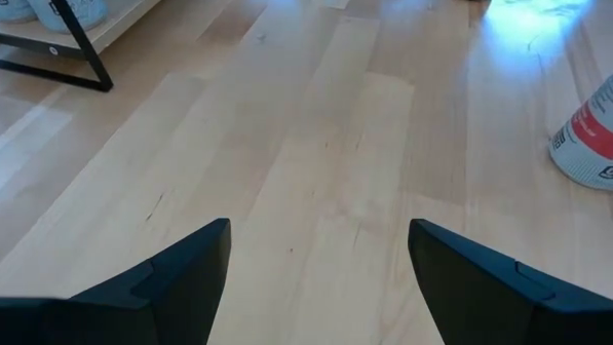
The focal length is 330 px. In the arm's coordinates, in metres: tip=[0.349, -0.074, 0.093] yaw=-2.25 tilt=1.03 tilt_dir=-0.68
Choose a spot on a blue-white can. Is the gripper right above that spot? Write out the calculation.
Blue-white can: at (91, 0)
Going straight down, the gripper lands at: (303, 320)
Gap right in the image ~ -0.179 m
Gap up in the image ~ 0.240 m
Image right, in the arm's axes = (cos(yaw), sin(yaw)) = (cos(-2.25), sin(-2.25)) = (-0.628, -0.778)
Image up, in the arm's axes = (-sin(yaw), cos(yaw)) = (0.778, -0.628)
Move = gap right * image right + gap up * image up = -0.179 * (-0.628, -0.778) + 0.240 * (0.778, -0.628) = (0.299, -0.011) m
Target = tip + move = (0.349, -0.074) + (0.299, -0.011) = (0.648, -0.085) m
Length of the move = sqrt(0.299**2 + (-0.011)**2) = 0.299 m
Lined up (within 0.02 m)? 0.299 >= 0.02, so no
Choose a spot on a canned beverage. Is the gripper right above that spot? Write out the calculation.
Canned beverage: at (582, 143)
Going straight down, the gripper lands at: (303, 320)
Gap right in the image ~ 0.189 m
Gap up in the image ~ 0.102 m
Image right, in the arm's axes = (cos(yaw), sin(yaw)) = (cos(-2.25), sin(-2.25)) = (-0.628, -0.778)
Image up, in the arm's axes = (-sin(yaw), cos(yaw)) = (0.778, -0.628)
Move = gap right * image right + gap up * image up = 0.189 * (-0.628, -0.778) + 0.102 * (0.778, -0.628) = (-0.039, -0.211) m
Target = tip + move = (0.349, -0.074) + (-0.039, -0.211) = (0.310, -0.285) m
Length of the move = sqrt((-0.039)**2 + (-0.211)**2) = 0.215 m
Lined up (within 0.02 m)? 0.215 >= 0.02, so no
